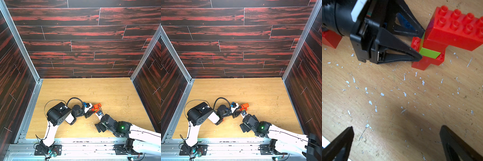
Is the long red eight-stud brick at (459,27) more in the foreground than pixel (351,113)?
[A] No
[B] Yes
[B] Yes
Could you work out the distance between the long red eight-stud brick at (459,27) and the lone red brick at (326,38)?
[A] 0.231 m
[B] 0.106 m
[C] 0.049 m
[A] 0.231 m
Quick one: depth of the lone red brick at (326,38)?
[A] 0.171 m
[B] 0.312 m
[A] 0.171 m
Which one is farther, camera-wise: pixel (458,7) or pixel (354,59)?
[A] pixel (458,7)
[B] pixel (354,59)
[A] pixel (458,7)
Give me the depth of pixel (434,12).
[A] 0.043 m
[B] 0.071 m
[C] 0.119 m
[C] 0.119 m
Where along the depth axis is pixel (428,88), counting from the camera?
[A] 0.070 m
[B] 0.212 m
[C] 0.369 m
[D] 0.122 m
[B] 0.212 m
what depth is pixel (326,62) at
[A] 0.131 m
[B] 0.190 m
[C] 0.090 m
[B] 0.190 m
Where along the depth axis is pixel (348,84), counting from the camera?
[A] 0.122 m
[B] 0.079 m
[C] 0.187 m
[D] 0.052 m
[C] 0.187 m
